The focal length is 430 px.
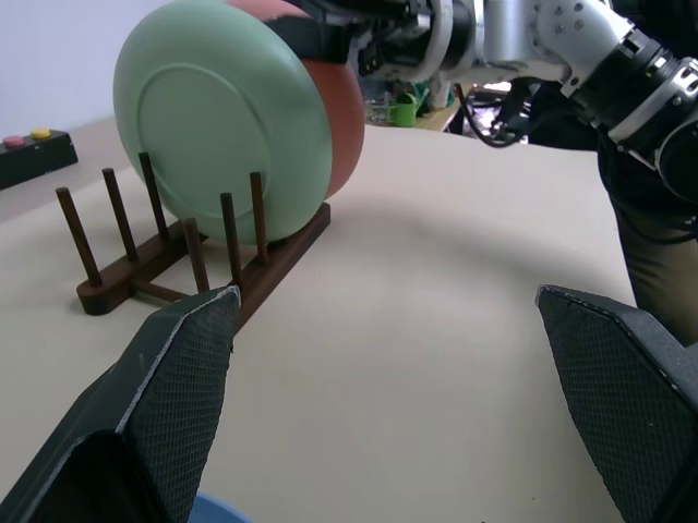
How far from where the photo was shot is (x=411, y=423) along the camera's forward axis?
0.247 meters

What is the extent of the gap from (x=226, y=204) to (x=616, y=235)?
400 millimetres

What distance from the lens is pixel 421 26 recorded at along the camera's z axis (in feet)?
0.928

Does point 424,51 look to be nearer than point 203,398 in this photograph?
No

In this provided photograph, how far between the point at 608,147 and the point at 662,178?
0.181 feet

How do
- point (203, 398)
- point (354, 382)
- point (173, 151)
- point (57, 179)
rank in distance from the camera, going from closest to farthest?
point (203, 398), point (354, 382), point (173, 151), point (57, 179)

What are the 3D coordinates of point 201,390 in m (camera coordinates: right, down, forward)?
(-0.027, 0.023, 0.078)

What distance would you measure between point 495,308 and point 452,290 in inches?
1.49

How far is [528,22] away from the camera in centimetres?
30.1

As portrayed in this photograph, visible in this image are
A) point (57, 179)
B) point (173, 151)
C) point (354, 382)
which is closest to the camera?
point (354, 382)

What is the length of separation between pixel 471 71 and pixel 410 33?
0.063 meters

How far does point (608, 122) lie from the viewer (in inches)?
12.22

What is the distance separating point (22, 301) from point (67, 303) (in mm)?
35

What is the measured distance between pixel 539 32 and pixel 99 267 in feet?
1.316

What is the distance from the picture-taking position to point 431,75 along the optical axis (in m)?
0.315

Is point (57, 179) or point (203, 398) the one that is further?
point (57, 179)

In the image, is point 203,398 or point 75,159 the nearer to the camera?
point 203,398

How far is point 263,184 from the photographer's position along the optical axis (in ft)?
1.081

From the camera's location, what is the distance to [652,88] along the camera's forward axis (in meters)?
0.285

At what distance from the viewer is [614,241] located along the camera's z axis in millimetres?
443

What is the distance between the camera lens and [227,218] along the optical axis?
30.8 centimetres

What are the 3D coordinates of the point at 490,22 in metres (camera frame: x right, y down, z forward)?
(0.100, -0.173, 0.303)

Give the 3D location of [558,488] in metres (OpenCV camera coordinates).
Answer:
(0.107, 0.115, 0.216)
